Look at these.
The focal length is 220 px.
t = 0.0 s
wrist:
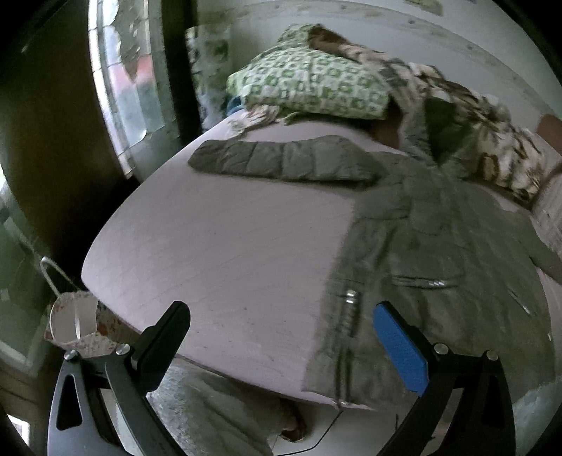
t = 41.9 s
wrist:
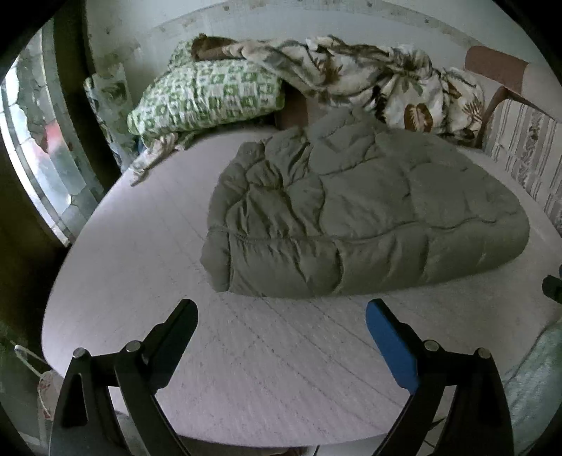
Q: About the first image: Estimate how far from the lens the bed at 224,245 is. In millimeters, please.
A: about 297 millimetres
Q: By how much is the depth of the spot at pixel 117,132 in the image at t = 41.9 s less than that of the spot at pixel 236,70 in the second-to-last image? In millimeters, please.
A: 136 millimetres
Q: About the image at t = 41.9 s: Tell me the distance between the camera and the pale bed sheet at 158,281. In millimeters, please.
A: about 261 millimetres
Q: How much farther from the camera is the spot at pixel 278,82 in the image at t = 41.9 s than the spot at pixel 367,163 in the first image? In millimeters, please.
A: 103 millimetres
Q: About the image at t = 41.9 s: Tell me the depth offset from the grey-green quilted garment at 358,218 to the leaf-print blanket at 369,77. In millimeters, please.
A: about 307 millimetres
